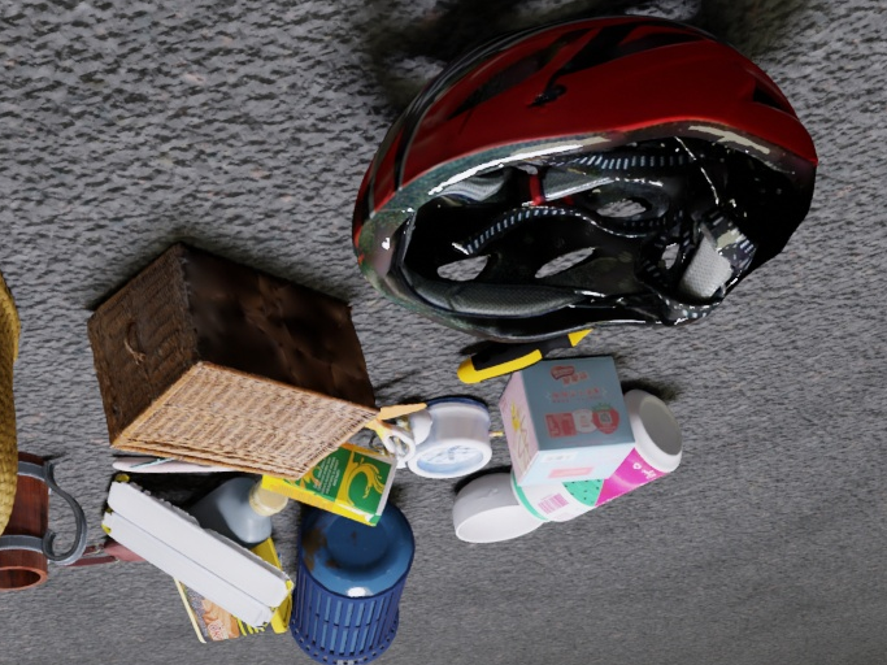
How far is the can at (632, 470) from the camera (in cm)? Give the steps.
Endpoints: (531, 515), (667, 405)
True size ≈ 17.7 cm
Size in pixels = sqrt((667 - 531)^2 + (515 - 405)^2) = 175 px
Focal length ≈ 1190 px
Distance = focal length * true size / size in pixels = 1190 * 17.7 / 175 = 120.4 cm
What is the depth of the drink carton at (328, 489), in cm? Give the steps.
Endpoints: (262, 477), (381, 516)
True size ≈ 11.8 cm
Size in pixels = sqrt((381 - 262)^2 + (516 - 477)^2) = 125 px
Distance = focal length * true size / size in pixels = 1190 * 11.8 / 125 = 112.3 cm
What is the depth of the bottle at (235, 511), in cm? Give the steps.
Endpoints: (198, 522), (259, 482)
True size ≈ 7.4 cm
Size in pixels = sqrt((259 - 198)^2 + (522 - 482)^2) = 73 px
Distance = focal length * true size / size in pixels = 1190 * 7.4 / 73 = 120.6 cm
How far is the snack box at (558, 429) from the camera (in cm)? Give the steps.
Endpoints: (501, 419), (629, 419)
True size ≈ 11.9 cm
Size in pixels = 629 - 501 = 128 px
Distance = focal length * true size / size in pixels = 1190 * 11.9 / 128 = 110.6 cm
